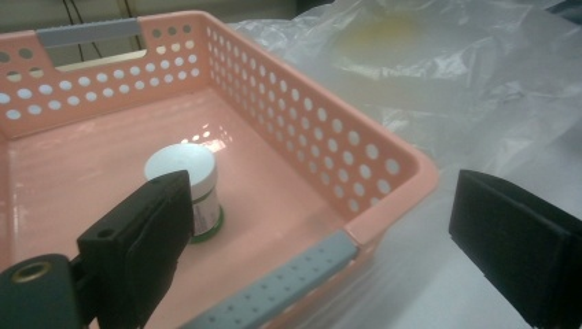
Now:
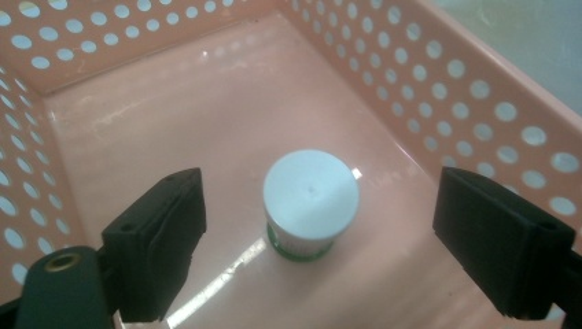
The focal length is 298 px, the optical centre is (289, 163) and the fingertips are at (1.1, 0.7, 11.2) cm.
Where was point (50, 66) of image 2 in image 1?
[20, 117]
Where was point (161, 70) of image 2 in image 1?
[110, 124]
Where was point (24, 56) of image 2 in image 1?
[1, 109]
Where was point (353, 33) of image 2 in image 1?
[263, 102]
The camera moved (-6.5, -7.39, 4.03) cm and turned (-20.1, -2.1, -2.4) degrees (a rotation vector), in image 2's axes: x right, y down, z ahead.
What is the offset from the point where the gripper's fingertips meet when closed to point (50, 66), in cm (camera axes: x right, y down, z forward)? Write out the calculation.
In image 1: (20, 117)
Lens distortion: small
Without the rotation = (20, 117) rotated by (20.1, 2.1, 2.4) degrees = (10, -10)
Disparity in y = -10 - 66 = -76 px
Pixels from centre = -10 - 163 = -173 px
Depth = (focal length × move down - pixels from centre × move ahead) / disparity = (298 × (-7.39) - (-173) × 4.03) / (-76) = (-2202.22 - (-697.19)) / (-76) = -1505.03 / (-76) = 19.8 cm
Right of the camera ≈ -16.1 cm
Down from the camera ≈ -6.5 cm
From the fingertips = (right, down, depth) - fingertips = (-16.1, -6.5, 19.8) - (1.1, 0.7, 11.2) = (-17.2, -7.2, 8.6) cm
Between the fingers? no
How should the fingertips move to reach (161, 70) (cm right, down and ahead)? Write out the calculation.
In image 1: (110, 124)
Lens distortion: small
Without the rotation = (110, 124) rotated by (20.1, 2.1, 2.4) degrees = (108, 1)
Disparity in y = 1 - 70 = -69 px
Pixels from centre = 1 - 163 = -162 px
Depth = (focal length × move down - pixels from centre × move ahead) / disparity = (298 × (-7.39) - (-162) × 4.03) / (-69) = (-2202.22 - (-652.86)) / (-69) = -1549.36 / (-69) = 22.5 cm
Right of the camera ≈ -9.8 cm
Down from the camera ≈ -7.1 cm
From the fingertips = (right, down, depth) - fingertips = (-9.8, -7.1, 22.5) - (1.1, 0.7, 11.2) = (-10.9, -7.8, 11.3) cm
Between the fingers? no
